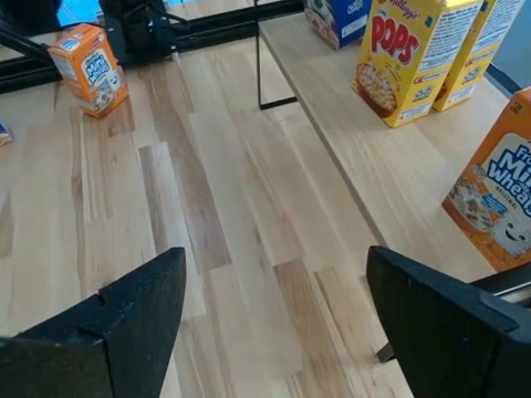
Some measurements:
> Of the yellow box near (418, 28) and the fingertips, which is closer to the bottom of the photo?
the fingertips
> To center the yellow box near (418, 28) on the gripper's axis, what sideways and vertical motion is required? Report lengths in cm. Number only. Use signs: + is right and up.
(12.2, 8.3)
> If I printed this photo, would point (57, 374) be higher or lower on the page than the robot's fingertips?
lower
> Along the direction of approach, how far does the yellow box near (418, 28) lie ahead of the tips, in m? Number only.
0.208
